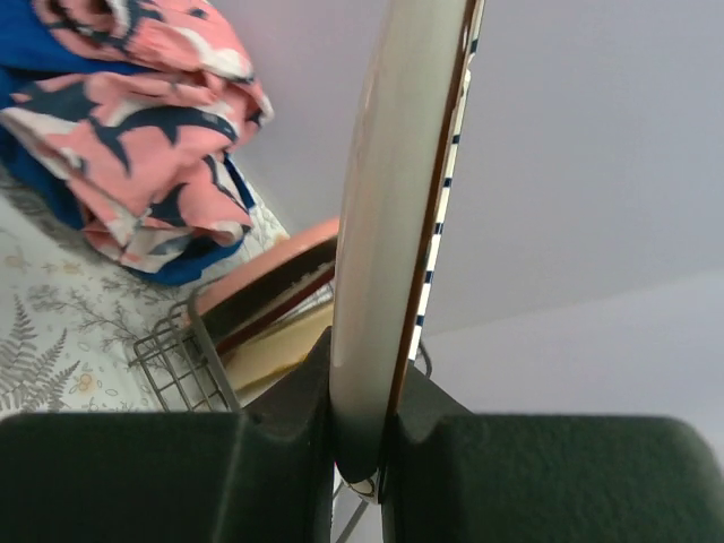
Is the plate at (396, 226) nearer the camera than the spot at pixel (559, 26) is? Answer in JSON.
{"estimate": true}
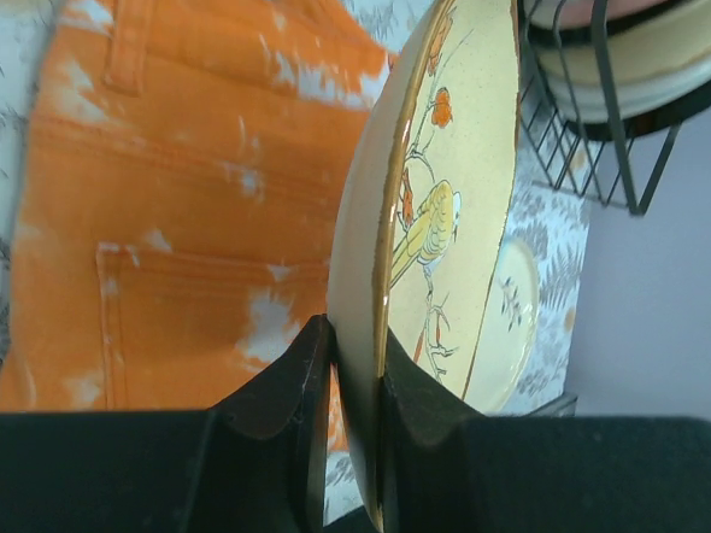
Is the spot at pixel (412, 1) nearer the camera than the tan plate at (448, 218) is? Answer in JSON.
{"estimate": false}
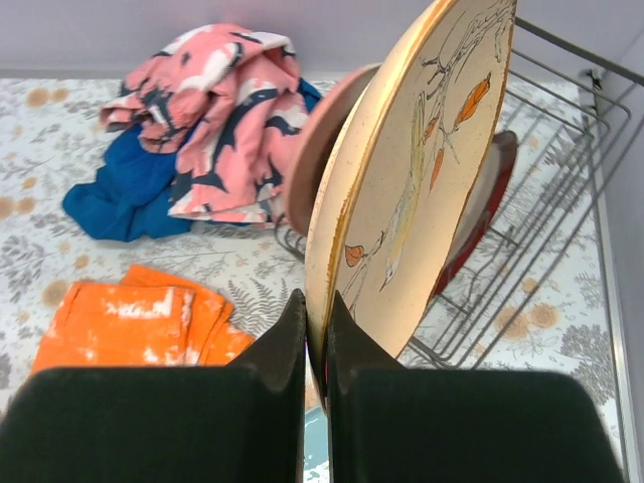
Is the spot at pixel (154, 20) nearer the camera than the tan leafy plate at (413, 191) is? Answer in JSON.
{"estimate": false}
